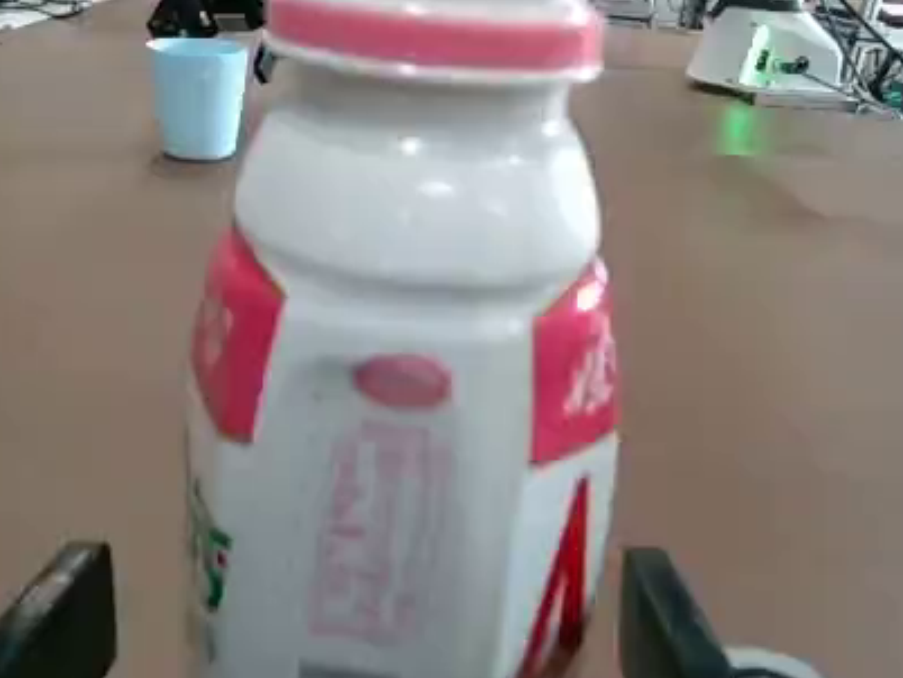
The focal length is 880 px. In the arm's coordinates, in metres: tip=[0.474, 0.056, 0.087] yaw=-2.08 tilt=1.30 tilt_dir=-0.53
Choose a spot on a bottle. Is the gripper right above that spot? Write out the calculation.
Bottle: pixel (403, 396)
Spot straight below the gripper: below the image
Offset right in the image: about 0.003 m
Offset up in the image: about -0.041 m (measured in the arm's xy plane; from this camera angle, the point appears above the landing spot)
Image right, in the arm's axes = (cos(yaw), sin(yaw)) = (cos(-2.08), sin(-2.08)) = (-0.487, -0.873)
Image up, in the arm's axes = (-sin(yaw), cos(yaw)) = (0.873, -0.487)
Move = offset right * image right + offset up * image up = 0.003 * (-0.487, -0.873) + (-0.041) * (0.873, -0.487) = (-0.037, 0.017) m
Goal = tip + move = (0.474, 0.056) + (-0.037, 0.017) = (0.437, 0.073) m
Length of the move = sqrt((-0.037)^2 + 0.017^2) = 0.041 m
Lined up (within 0.02 m)? 0.041 >= 0.02, so no
